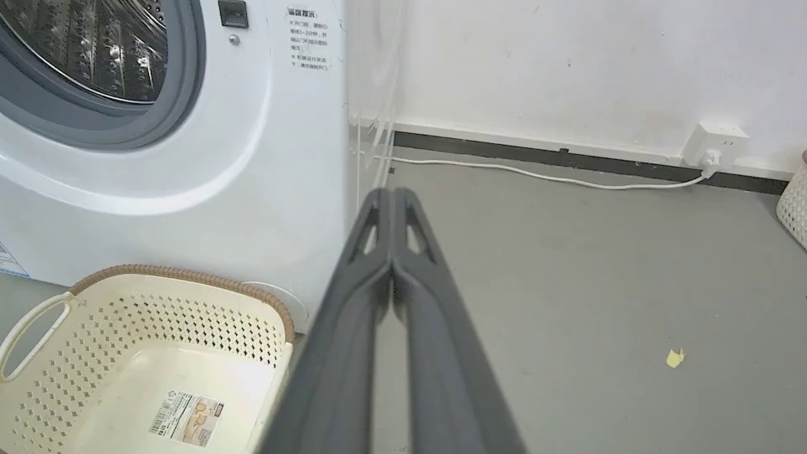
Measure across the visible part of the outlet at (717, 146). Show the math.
Actual span ~ 11.2 cm
Endpoints: (687, 142), (743, 150)
Span in pixels = sqrt((743 - 687)**2 + (150 - 142)**2) = 57 px
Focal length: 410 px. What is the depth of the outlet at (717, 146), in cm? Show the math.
Depth = focal length * actual span / span in pixels = 410 * 11.2 / 57 = 80.6 cm
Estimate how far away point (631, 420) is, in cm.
54.5
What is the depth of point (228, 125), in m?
0.402
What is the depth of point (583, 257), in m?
0.760
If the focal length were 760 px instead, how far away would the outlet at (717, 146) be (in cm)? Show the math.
Depth = focal length * actual span / span in pixels = 760 * 11.2 / 57 = 149.3 cm
